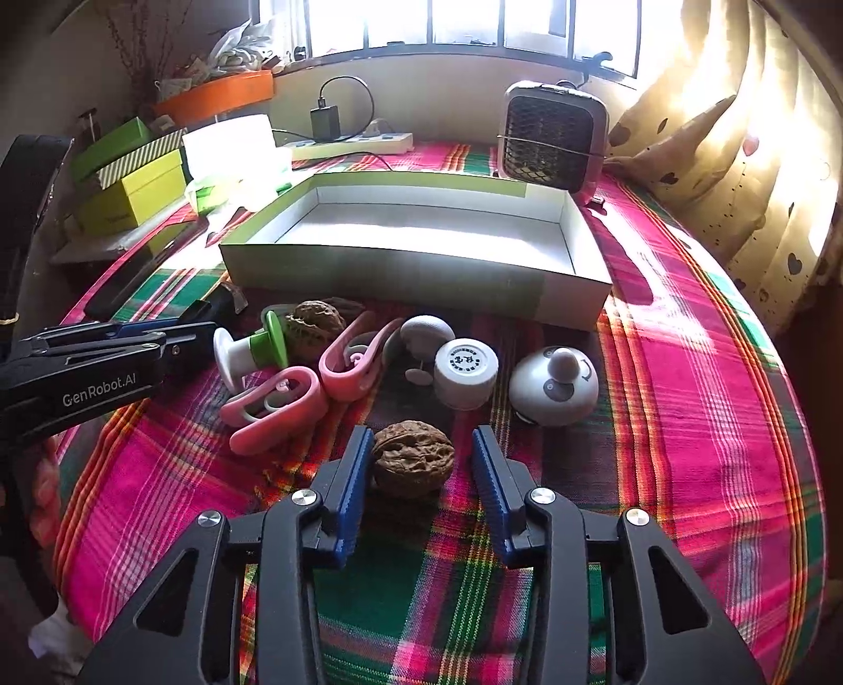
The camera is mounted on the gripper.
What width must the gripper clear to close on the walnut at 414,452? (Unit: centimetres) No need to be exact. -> 3 centimetres
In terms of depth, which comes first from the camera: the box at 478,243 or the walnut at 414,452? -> the walnut
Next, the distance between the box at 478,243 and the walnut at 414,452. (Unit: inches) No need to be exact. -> 7 inches
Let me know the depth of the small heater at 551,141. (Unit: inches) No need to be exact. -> 10 inches
